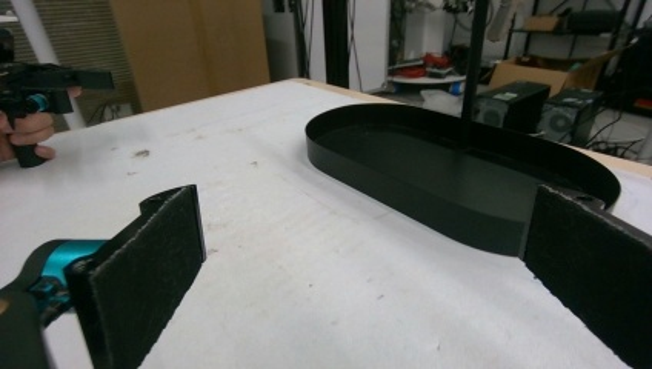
- the spot at pixel (109, 182) depth from viewpoint: 35.4 cm.
- depth separation the spot at pixel (268, 236) to the spot at pixel (102, 28): 190.9 cm.
- the spot at pixel (308, 240) vs the spot at pixel (166, 240) depth delta: 17.7 cm.
- deeper of the spot at pixel (500, 331) and the spot at pixel (625, 114): The spot at pixel (625, 114).
- spatial distance the spot at pixel (625, 114) to the spot at pixel (500, 331): 269.4 cm.
